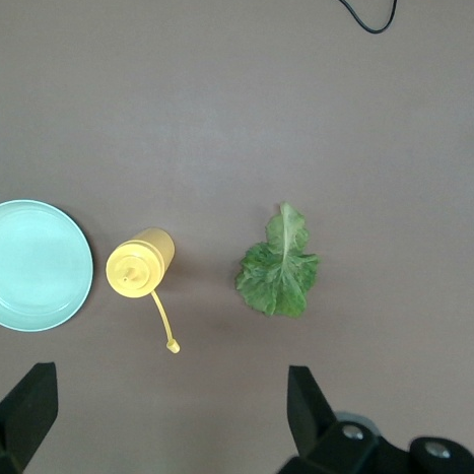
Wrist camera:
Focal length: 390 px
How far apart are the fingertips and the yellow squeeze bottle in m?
roughly 0.268 m

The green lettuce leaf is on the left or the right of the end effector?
Easy: right.

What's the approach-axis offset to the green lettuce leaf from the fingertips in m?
I'd say 0.413 m.

